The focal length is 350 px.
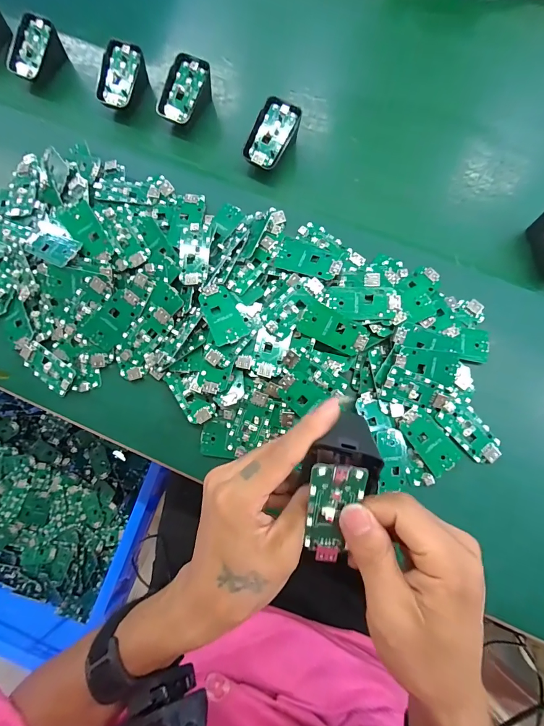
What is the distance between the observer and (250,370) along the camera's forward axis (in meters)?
0.323

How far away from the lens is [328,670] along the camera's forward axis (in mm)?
347

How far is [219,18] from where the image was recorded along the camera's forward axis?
2.184ft

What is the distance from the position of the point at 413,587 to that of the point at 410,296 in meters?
0.239

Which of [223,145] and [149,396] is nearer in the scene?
[149,396]

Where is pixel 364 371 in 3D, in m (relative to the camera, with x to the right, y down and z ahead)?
(0.087, 0.008, 0.331)

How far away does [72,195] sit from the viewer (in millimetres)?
372

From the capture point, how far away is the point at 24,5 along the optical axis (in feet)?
1.459

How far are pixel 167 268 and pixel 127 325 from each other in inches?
2.71

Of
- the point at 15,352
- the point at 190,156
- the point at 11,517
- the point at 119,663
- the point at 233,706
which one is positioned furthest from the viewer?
the point at 11,517

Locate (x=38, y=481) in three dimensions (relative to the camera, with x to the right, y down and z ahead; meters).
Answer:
(-0.441, 0.223, 0.664)

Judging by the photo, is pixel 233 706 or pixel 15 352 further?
pixel 15 352

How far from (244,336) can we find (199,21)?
69.6 cm

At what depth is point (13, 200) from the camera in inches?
15.06

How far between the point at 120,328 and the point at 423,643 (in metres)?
0.331

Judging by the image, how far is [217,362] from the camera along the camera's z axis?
32.1 centimetres

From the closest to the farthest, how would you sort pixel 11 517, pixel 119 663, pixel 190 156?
pixel 119 663 < pixel 190 156 < pixel 11 517

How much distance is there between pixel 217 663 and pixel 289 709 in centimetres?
7.5

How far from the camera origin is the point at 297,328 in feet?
1.078

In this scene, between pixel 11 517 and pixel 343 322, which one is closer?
pixel 343 322

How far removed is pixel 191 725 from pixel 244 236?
37.8 centimetres

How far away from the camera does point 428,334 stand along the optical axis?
1.054 ft

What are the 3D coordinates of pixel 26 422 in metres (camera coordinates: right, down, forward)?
(-0.486, 0.117, 0.698)
